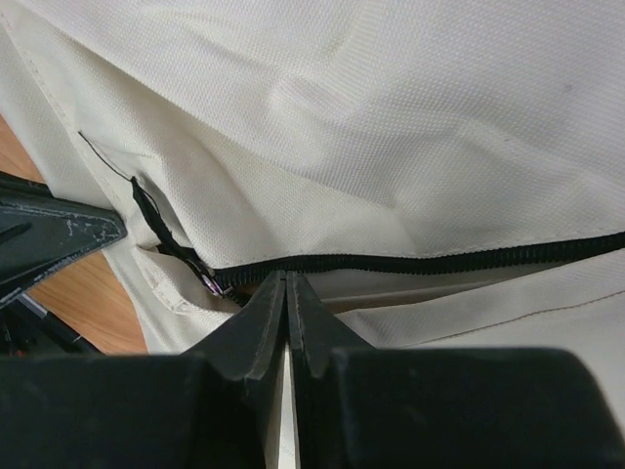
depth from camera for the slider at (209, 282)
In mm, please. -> The slider at (209, 282) has a depth from the camera of 155 mm.
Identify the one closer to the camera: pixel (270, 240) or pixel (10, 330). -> Of the two, pixel (270, 240) and pixel (10, 330), the one nearest the camera is pixel (270, 240).
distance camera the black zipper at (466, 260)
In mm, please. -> Relative to the camera, the black zipper at (466, 260) sits at a depth of 136 mm.
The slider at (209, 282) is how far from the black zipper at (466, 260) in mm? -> The direct distance between the black zipper at (466, 260) and the slider at (209, 282) works out to 90 mm.
